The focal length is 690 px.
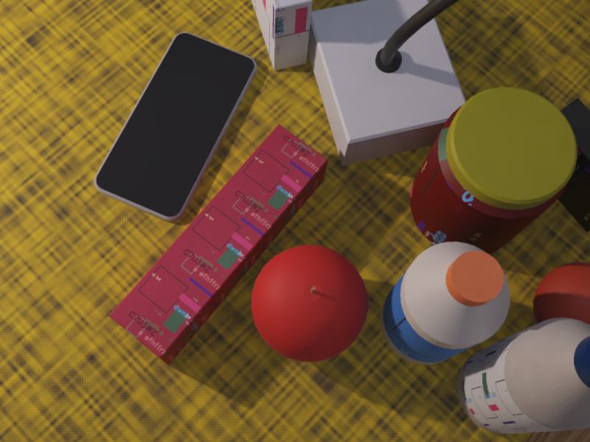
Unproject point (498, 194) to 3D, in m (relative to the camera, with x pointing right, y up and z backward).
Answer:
(0.127, 0.017, -0.431)

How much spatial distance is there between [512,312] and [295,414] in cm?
18.3

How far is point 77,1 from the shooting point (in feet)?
1.984

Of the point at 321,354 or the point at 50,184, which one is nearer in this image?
the point at 321,354

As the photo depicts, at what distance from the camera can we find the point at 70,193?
0.549 metres

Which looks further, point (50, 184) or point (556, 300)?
point (50, 184)

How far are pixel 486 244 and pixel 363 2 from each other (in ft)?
0.719

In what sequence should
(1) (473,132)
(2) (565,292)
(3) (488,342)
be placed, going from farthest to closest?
(3) (488,342), (2) (565,292), (1) (473,132)

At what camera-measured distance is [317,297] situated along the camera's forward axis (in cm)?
45.3

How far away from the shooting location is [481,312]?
0.408m

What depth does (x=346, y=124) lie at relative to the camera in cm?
52.6

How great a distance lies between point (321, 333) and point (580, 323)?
15.8cm

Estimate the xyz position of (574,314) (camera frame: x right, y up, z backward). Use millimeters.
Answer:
(192, -65, -477)

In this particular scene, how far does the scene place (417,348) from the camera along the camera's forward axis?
46.9 centimetres

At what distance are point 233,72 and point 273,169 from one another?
0.369 ft

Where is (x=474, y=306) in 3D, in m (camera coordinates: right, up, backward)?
(0.105, -0.050, -0.403)

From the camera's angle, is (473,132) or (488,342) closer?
(473,132)

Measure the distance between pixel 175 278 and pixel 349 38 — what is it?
9.20 inches

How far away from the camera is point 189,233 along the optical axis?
1.633 ft

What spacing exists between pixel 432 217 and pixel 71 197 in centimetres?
28.1

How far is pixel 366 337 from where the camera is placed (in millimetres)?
522

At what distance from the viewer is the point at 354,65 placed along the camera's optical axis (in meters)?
0.542

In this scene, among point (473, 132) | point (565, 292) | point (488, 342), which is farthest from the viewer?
point (488, 342)
